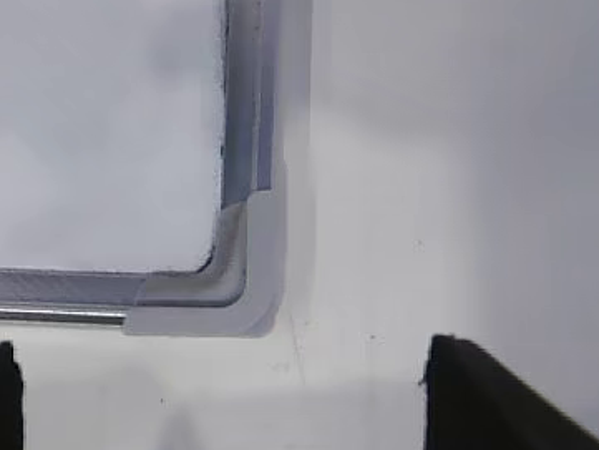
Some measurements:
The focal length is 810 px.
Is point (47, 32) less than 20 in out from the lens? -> Yes.
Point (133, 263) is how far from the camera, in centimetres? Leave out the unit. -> 26.7
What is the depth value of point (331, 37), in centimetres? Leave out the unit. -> 29.5
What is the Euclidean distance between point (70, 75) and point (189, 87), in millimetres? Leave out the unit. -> 42
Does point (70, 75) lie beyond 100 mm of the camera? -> Yes.
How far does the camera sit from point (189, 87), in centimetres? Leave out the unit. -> 27.8
